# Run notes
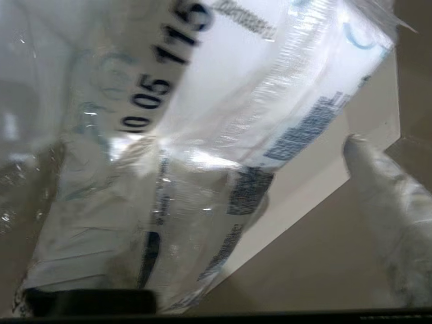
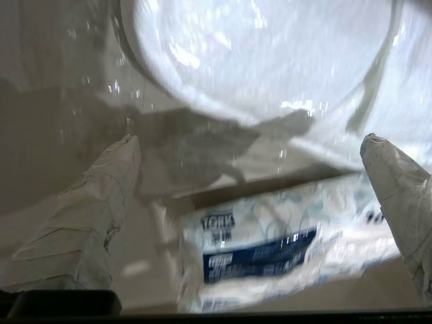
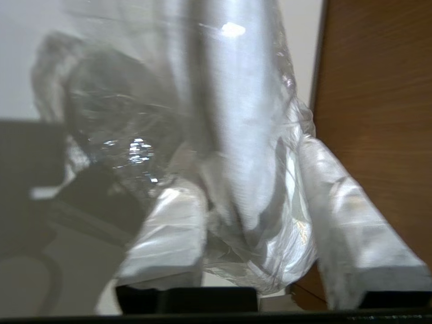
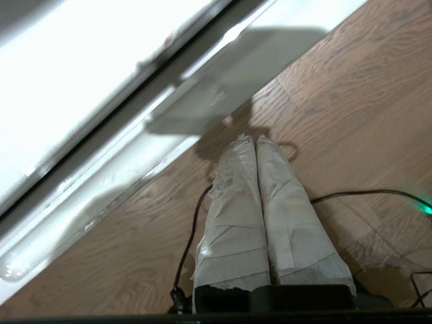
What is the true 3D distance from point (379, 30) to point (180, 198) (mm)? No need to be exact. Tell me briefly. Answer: About 631 millimeters apart.
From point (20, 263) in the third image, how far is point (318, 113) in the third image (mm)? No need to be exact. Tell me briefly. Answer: 273 millimeters or so.
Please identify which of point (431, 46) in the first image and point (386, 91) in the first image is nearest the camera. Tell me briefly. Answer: I'd say point (431, 46) in the first image.
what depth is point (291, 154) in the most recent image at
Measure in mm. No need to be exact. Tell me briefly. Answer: Estimated at 737 millimeters.
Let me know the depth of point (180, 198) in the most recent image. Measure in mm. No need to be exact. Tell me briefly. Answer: It's roughly 787 millimeters from the lens.
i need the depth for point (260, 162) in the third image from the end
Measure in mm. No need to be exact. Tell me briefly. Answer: Roughly 183 millimeters.
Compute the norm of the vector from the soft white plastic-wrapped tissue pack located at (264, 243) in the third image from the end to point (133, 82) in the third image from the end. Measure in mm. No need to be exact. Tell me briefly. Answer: They're about 113 millimeters apart.
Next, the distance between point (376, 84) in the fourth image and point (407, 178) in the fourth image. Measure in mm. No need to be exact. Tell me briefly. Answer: ~258 millimeters
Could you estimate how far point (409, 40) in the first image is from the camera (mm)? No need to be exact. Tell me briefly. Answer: The depth is 193 millimeters.
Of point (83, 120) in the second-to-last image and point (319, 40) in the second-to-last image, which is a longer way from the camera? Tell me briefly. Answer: Looks like point (319, 40) in the second-to-last image.
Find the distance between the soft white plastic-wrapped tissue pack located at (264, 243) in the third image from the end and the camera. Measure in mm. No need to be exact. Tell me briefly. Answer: That's 165 millimeters.
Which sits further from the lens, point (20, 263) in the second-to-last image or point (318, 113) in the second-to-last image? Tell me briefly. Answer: The farther one is point (318, 113) in the second-to-last image.
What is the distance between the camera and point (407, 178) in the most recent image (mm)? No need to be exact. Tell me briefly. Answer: Roughly 725 millimeters.
